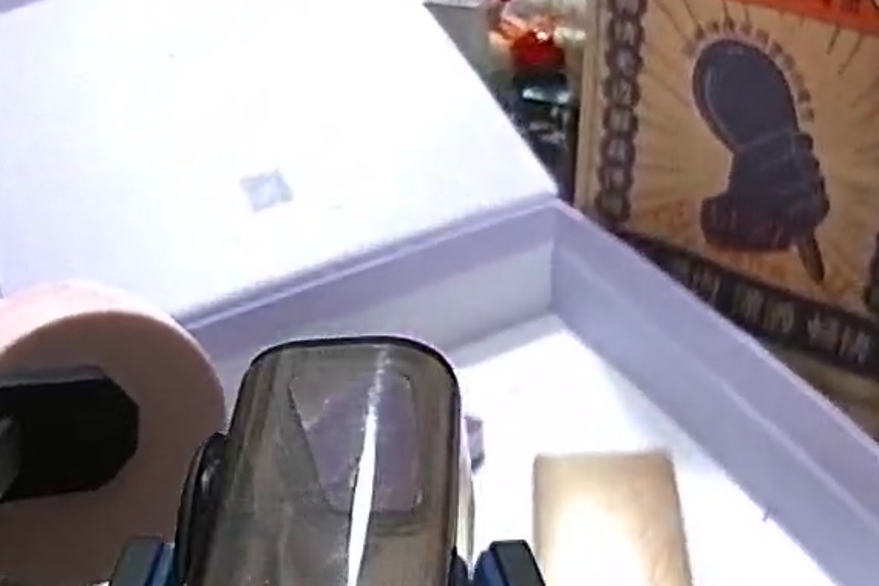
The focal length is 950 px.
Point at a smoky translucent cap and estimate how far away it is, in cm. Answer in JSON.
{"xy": [326, 554], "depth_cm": 9.2}
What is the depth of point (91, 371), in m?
0.135
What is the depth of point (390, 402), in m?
0.106
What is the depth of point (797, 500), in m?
0.278
